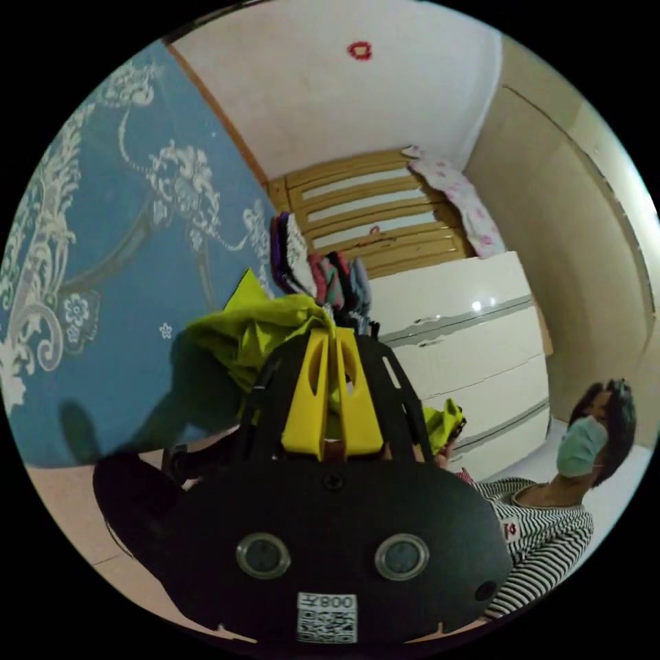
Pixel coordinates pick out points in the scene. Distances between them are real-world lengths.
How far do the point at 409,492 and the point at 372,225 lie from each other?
8.336ft

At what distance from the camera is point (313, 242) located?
2.231m

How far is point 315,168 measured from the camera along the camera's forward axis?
2255mm

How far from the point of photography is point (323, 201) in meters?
2.234

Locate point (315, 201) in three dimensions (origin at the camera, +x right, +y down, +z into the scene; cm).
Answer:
(-21.8, -182.3, 225.1)

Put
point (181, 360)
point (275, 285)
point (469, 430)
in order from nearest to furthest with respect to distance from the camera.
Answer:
point (181, 360) → point (275, 285) → point (469, 430)

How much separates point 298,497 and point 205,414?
0.419m

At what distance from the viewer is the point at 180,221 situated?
0.348 metres

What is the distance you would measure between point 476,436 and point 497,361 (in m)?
0.817

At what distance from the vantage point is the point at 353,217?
2.160m

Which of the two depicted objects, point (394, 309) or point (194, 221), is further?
point (394, 309)

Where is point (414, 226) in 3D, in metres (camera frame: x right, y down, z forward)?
(1.001, -1.327, 2.014)

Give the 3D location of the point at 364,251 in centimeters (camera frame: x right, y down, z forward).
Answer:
(37.0, -96.5, 209.6)

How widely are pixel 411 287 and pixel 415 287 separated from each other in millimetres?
45

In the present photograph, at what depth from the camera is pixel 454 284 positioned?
179.4 centimetres

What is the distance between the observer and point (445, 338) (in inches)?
68.72

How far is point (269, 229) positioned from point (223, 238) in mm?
508

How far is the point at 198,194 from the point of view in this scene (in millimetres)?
408

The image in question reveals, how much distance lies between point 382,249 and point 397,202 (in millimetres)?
777

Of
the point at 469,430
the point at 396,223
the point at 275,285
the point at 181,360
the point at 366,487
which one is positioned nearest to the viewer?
the point at 366,487

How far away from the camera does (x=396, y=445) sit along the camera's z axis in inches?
2.39

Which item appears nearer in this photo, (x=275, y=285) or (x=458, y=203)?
(x=275, y=285)

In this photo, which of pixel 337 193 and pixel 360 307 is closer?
pixel 360 307
